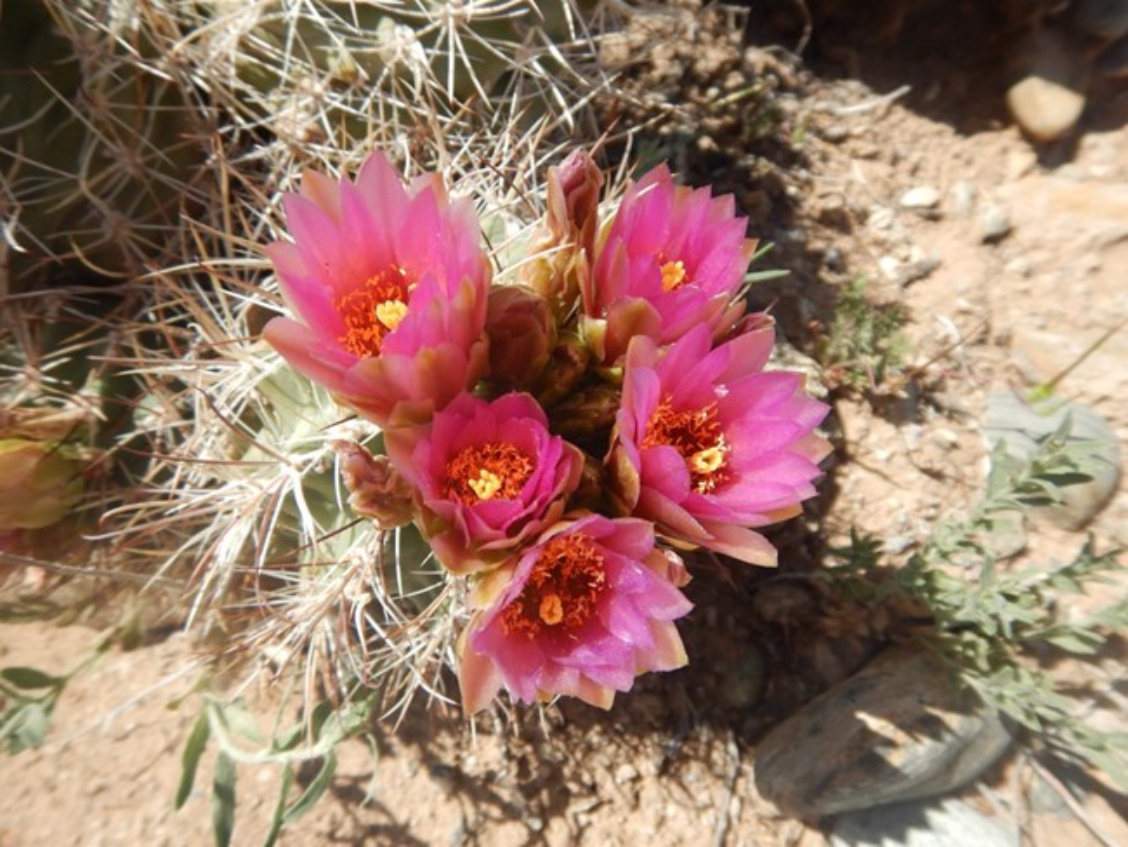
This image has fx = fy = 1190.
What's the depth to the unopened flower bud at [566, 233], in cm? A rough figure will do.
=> 21 cm.
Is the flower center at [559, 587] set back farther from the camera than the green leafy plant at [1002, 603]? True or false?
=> False.
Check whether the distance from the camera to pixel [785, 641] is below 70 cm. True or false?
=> True.
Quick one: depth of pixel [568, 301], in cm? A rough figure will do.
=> 22 cm.
